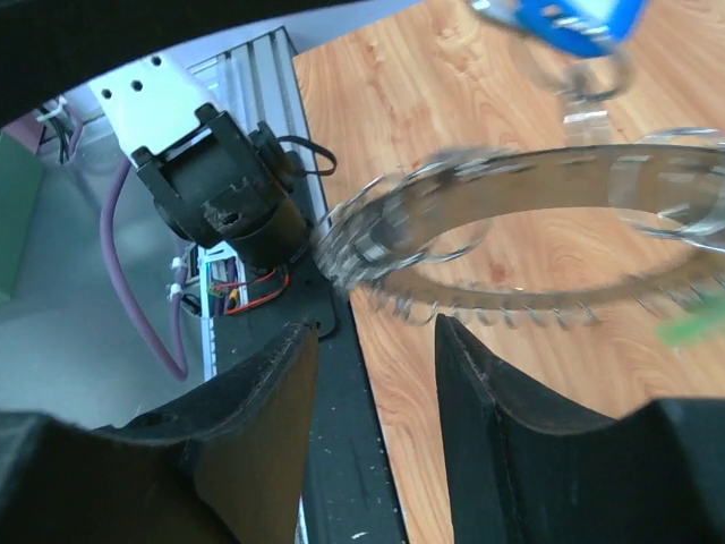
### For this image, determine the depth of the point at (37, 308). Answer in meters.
Roughly 0.496 meters

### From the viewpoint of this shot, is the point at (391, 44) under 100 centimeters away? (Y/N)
Y

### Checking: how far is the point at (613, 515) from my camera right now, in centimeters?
Roughly 4.3 centimeters

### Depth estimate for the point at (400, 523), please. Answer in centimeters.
Roughly 30.8 centimeters

